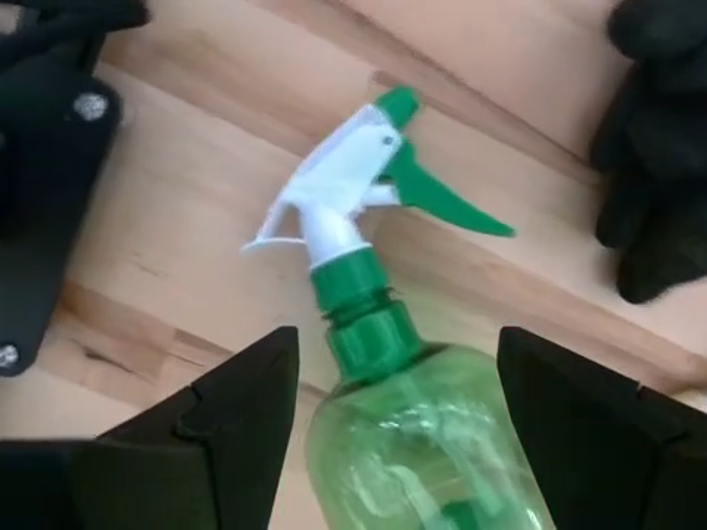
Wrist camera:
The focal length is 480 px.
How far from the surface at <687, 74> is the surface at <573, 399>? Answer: ~15.5 cm
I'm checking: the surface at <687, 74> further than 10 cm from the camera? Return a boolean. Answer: true
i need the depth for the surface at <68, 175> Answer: Looks like 17.7 cm.
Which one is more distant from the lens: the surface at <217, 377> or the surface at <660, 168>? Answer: It would be the surface at <660, 168>.
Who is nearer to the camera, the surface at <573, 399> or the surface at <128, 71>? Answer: That would be the surface at <573, 399>.
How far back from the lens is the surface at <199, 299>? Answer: Looks like 21.5 cm.
